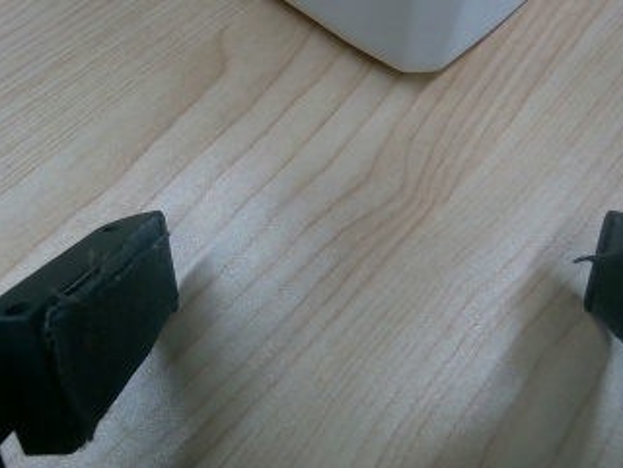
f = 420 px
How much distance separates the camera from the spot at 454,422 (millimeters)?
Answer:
The spot at 454,422 sits about 86 millimeters away.
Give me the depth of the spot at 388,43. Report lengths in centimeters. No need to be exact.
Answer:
The depth is 12 centimeters.
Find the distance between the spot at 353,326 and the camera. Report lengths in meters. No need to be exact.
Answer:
0.10 meters or so.
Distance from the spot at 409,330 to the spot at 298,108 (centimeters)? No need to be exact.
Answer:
They're about 7 centimeters apart.
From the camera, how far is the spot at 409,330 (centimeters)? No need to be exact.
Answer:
9 centimeters from the camera.
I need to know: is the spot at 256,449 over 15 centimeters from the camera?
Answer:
No.
